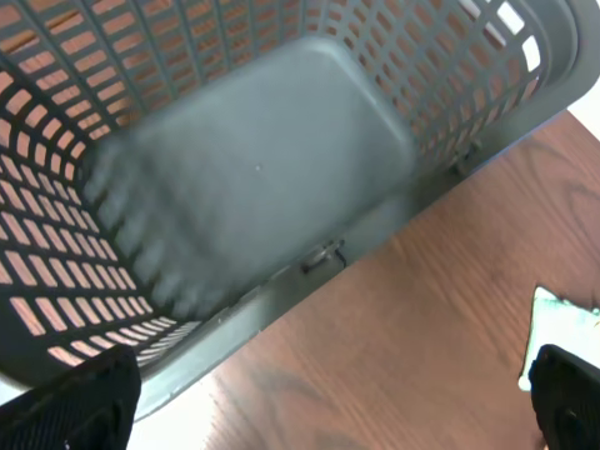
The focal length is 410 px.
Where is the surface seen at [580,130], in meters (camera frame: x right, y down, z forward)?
(0.413, -0.139, 0.562)

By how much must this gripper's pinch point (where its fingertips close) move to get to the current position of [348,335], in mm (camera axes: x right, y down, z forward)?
(51, 97, 382)

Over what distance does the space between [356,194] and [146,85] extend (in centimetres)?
26.8

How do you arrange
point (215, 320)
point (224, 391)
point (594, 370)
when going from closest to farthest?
1. point (594, 370)
2. point (215, 320)
3. point (224, 391)

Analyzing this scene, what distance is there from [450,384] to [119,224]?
1.412 ft

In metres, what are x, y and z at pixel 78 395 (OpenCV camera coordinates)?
(-0.040, 0.031, 0.077)

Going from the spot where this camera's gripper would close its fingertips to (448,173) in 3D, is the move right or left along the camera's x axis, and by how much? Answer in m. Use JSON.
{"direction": "right", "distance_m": 0.079}

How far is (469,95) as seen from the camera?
395 mm

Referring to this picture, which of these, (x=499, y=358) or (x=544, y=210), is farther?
(x=544, y=210)

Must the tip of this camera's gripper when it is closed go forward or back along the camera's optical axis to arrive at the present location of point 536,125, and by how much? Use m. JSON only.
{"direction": "forward", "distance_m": 0.145}

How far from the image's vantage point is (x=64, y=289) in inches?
11.86

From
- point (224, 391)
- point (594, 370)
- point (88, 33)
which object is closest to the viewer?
point (594, 370)

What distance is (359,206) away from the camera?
50.4 centimetres

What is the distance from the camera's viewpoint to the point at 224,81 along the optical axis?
1.710 ft

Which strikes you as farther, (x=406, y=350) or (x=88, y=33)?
(x=406, y=350)

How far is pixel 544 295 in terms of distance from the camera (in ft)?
1.642

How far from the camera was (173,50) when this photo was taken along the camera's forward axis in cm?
42.3

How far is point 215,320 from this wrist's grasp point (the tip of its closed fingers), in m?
0.124

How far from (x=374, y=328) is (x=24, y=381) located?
1.189ft

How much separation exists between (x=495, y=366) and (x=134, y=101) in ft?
1.723

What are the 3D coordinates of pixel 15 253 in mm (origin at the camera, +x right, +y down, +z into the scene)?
(-182, 18, 273)

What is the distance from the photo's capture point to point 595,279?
515mm

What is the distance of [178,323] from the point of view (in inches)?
17.62

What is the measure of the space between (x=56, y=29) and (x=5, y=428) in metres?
0.350

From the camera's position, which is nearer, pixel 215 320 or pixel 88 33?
pixel 215 320

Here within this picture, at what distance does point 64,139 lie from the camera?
430 millimetres

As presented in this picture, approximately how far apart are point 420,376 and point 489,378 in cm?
8.9
